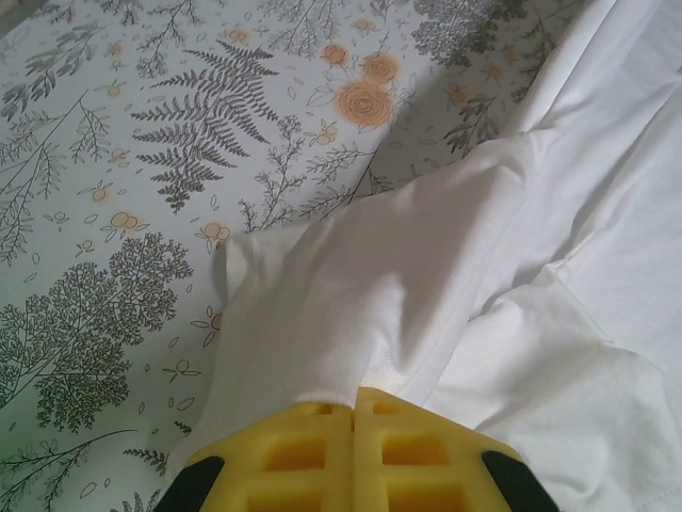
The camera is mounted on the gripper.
| distance the surface at (501, 192) to the floral worktop at (107, 160) | 25.8 centimeters |
| lens-to-floral worktop at (107, 160) distance | 28.3 centimeters |
| viewer distance to the surface at (484, 84) | 34.4 centimeters |
| distance camera to the surface at (211, 421) | 22.1 centimeters |
| which nearer the surface at (79, 314) or the surface at (501, 192) | the surface at (501, 192) |
| the surface at (634, 472) camera distance | 21.7 centimeters |
| the surface at (124, 281) camera distance | 25.2 centimeters |
| camera-to-surface at (481, 352) distance | 24.0 centimeters |
